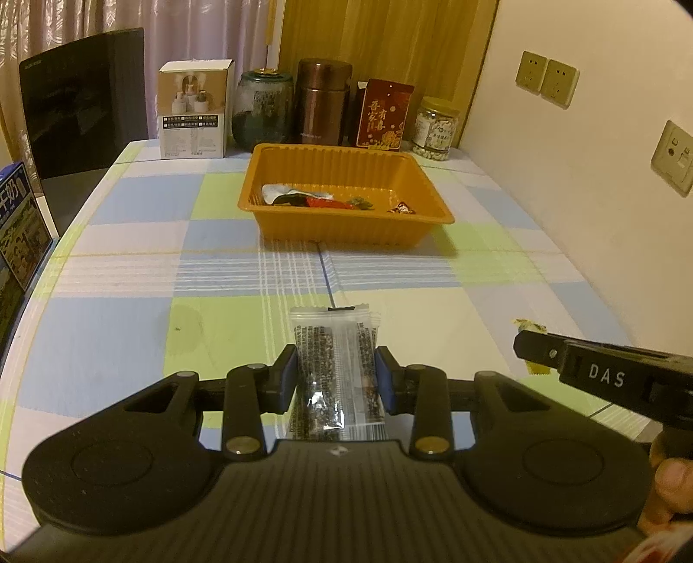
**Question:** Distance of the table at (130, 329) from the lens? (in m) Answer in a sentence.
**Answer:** The z-distance from the camera to the table at (130, 329) is 0.278 m.

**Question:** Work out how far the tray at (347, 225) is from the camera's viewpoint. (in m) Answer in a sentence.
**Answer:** The picture puts the tray at (347, 225) at a depth of 0.400 m.

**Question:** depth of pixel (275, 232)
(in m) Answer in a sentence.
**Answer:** Seen from the camera, pixel (275, 232) lies at a depth of 0.406 m.

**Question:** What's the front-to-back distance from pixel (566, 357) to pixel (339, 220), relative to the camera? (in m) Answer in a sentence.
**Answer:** Compared with pixel (566, 357), pixel (339, 220) is farther from the lens by 0.260 m.

